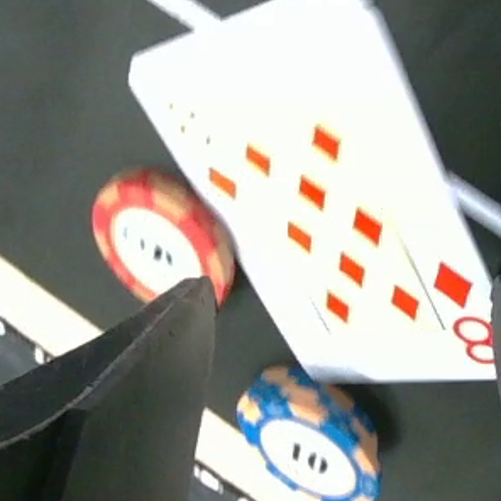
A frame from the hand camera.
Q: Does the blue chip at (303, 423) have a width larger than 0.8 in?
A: Yes.
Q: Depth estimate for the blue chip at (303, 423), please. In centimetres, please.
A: 18.4 cm or so.
